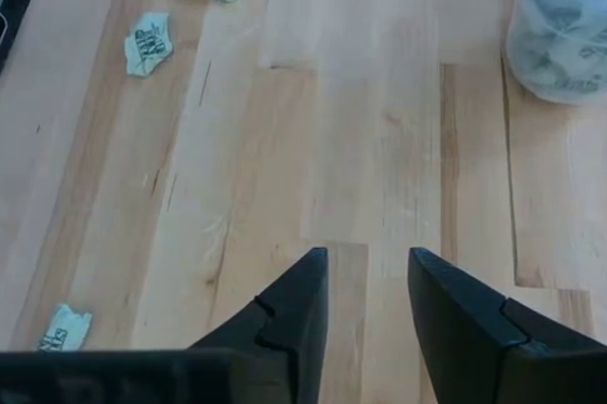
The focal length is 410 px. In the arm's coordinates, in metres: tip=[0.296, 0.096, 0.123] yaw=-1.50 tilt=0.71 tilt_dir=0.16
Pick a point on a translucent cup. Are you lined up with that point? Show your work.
Translucent cup: pixel (583, 38)
Going straight down, the gripper lands at: (373, 311)
Gap right in the image ≈ 0.109 m
Gap up in the image ≈ 0.128 m
Image right, in the arm's axes = (cos(yaw), sin(yaw)) = (cos(-1.50), sin(-1.50)) = (0.071, -0.997)
Image up, in the arm's axes = (-sin(yaw), cos(yaw)) = (0.997, 0.071)
Move = gap right · image right + gap up · image up = 0.109 · (0.071, -0.997) + 0.128 · (0.997, 0.071) = (0.135, -0.100) m
Goal = tip + move = (0.296, 0.096) + (0.135, -0.100) = (0.431, -0.004) m
Distance to move = √(0.135² + (-0.100)²) = 0.168 m
Lined up (within 0.02 m)? 0.168 ≥ 0.02, so no
